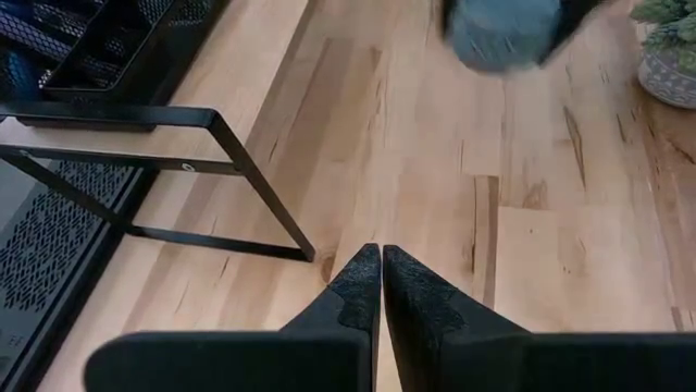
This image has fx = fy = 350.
I'd like the distance from the camera to the surface at <666, 278>.
[a] 42.2 in
[b] 20.6 in
[c] 10.0 in
[d] 4.9 in
Answer: [c] 10.0 in
Given the surface at <228, 149> and the surface at <469, 257>, return the one closer to the camera.
[a] the surface at <469, 257>
[b] the surface at <228, 149>
Answer: [b] the surface at <228, 149>
From the camera's point of view, which is nearer: the surface at <358, 273> or the surface at <159, 272>?
[a] the surface at <358, 273>
[b] the surface at <159, 272>
Answer: [a] the surface at <358, 273>
Identify whichever of the surface at <33, 211> and the surface at <513, 54> lies farther from the camera.
[a] the surface at <33, 211>
[b] the surface at <513, 54>
Answer: [a] the surface at <33, 211>
Tell me the distance between the surface at <666, 278> and the surface at <358, 273>.
[a] 18.3 in
[b] 7.1 in
[c] 11.4 in
Answer: [c] 11.4 in
Estimate, in the real 3D scene, the distance from the surface at <33, 211> to the surface at <228, 149>.
[a] 52.6 in
[b] 25.6 in
Answer: [b] 25.6 in
Let me check the distance from the surface at <469, 257> to the surface at <513, 54>.
[a] 3.4 in
[b] 6.1 in
Answer: [b] 6.1 in
